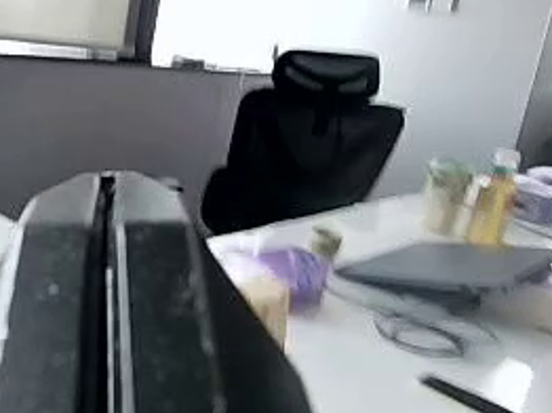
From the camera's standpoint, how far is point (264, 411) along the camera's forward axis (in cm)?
6.4

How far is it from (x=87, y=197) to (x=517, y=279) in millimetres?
975

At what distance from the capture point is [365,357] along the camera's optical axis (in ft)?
2.634

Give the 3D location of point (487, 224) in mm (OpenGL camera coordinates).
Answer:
(386, -29, -1344)

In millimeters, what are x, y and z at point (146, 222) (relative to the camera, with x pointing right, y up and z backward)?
(-15, -2, -75)

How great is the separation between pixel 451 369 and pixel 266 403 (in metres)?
0.805

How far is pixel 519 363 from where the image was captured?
2.923 feet

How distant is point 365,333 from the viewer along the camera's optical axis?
0.867 m

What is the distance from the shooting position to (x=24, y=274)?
6.5 cm

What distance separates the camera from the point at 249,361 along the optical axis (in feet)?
0.216

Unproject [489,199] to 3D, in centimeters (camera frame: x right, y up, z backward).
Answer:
(38.8, 1.9, -133.4)

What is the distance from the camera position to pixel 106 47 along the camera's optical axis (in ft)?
6.624

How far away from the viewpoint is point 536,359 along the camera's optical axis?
91.7 centimetres

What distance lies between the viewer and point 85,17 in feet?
6.318
